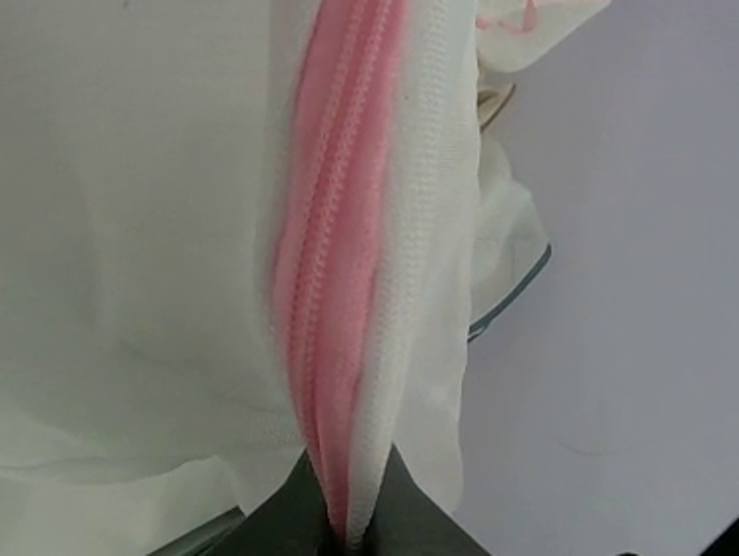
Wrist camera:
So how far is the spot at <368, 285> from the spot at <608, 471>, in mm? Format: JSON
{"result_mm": 662}

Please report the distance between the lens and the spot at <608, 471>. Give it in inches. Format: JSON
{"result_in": 27.9}

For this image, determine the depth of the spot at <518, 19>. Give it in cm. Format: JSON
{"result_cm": 64.7}

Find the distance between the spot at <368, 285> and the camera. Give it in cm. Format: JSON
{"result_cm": 10.8}

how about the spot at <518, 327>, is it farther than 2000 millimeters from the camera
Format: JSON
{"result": false}

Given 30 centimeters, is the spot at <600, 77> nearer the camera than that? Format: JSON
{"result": false}

